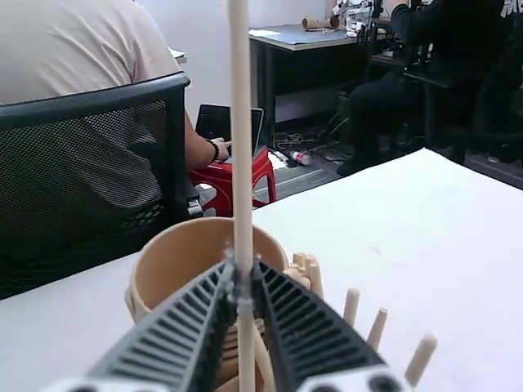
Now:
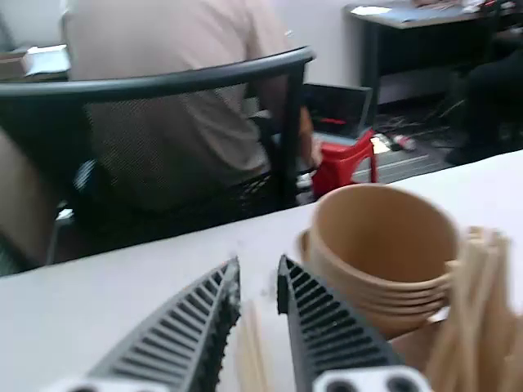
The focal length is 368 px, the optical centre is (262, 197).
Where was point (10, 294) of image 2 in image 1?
out of view
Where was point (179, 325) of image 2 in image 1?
on the gripper
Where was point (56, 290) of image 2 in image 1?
out of view
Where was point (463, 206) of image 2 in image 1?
[343, 220]
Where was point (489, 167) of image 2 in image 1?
[365, 181]
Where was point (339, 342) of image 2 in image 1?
on the gripper
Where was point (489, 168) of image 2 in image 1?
[365, 183]
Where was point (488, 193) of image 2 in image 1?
[364, 206]
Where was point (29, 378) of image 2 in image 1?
out of view
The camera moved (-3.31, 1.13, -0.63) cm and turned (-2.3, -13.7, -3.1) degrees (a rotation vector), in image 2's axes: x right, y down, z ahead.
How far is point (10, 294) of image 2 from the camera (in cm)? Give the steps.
In image 1: out of view, so can't triangulate
Depth by eye ≈ 45.4 cm
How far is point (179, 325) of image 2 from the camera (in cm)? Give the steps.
In image 1: it moves with the camera, so can't triangulate
Depth by eye ≈ 9.3 cm
